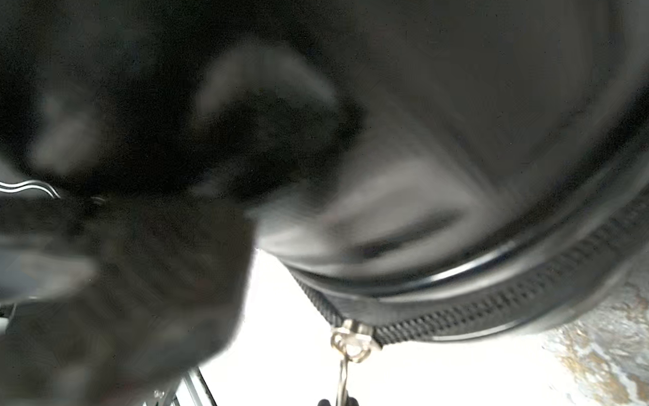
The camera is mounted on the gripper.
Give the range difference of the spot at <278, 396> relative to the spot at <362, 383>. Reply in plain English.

The difference in camera distance, the spot at <278, 396> minus the spot at <362, 383>, is 5.2 cm.

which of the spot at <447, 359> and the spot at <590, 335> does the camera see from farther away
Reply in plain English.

Of the spot at <447, 359> and the spot at <590, 335>, the camera is farther from the spot at <447, 359>.

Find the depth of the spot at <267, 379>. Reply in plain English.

The depth of the spot at <267, 379> is 27.2 cm.

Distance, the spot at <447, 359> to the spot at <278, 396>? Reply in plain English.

A string stretched from the spot at <447, 359> to the spot at <278, 396> would measure 14.8 cm.

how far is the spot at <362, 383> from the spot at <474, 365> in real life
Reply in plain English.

The real-world distance between the spot at <474, 365> and the spot at <362, 383> is approximately 7.4 cm.

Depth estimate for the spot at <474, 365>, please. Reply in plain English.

The camera is separated from the spot at <474, 365> by 16.2 cm.

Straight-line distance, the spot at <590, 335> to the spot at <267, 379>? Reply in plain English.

The spot at <590, 335> and the spot at <267, 379> are 23.0 cm apart.

